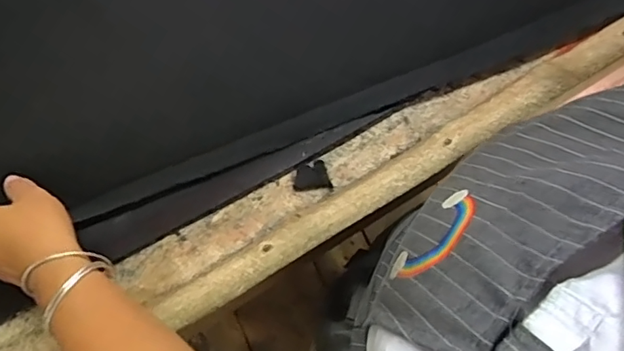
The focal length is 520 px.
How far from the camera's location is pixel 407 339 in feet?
0.840

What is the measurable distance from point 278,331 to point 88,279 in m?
1.002

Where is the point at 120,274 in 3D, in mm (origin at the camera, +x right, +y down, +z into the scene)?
(-181, 94, 494)

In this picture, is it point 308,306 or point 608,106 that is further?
point 308,306

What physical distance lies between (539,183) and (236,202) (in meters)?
0.320

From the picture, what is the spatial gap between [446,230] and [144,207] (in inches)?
13.40

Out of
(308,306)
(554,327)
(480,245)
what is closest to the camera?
(554,327)

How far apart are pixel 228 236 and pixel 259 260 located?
0.060 metres

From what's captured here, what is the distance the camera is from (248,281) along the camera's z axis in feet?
1.505

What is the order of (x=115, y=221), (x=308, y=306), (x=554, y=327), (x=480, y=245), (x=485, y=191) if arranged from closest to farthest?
(x=554, y=327)
(x=480, y=245)
(x=485, y=191)
(x=115, y=221)
(x=308, y=306)

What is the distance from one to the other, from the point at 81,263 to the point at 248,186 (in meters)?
0.176

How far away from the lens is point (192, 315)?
447 millimetres

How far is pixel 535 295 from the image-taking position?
214 mm

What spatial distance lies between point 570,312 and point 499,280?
0.110 feet

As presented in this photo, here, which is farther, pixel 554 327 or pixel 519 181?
pixel 519 181

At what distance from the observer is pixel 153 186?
1.738ft

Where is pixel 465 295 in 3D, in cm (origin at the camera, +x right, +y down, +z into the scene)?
(7.1, 5.6, 24.3)

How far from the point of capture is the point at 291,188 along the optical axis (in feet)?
1.721

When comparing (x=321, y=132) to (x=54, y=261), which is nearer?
(x=54, y=261)

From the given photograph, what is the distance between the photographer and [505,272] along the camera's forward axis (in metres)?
0.237

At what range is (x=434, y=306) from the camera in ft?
0.826

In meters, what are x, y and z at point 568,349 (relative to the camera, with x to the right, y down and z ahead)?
(0.098, 0.066, 0.200)

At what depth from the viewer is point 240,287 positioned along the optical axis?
45.8 cm
